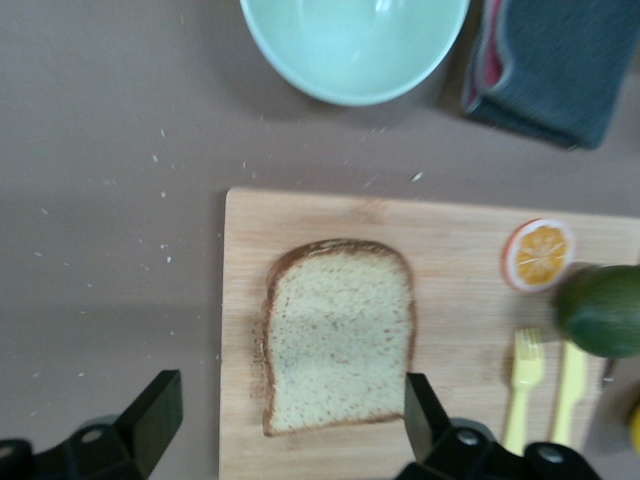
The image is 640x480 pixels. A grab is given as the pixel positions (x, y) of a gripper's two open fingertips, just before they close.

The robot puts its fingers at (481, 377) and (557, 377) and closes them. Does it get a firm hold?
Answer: Yes

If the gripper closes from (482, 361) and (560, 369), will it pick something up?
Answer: Yes

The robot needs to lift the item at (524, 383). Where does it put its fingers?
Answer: [[496, 371], [547, 365]]

